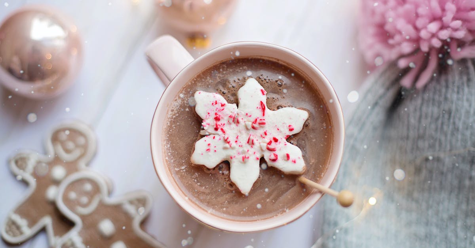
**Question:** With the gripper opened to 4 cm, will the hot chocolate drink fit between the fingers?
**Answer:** no

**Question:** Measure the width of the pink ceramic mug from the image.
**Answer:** about 11.4 cm

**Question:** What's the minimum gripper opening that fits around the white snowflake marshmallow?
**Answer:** about 5.4 cm

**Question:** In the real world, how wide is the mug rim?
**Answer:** about 9.4 cm

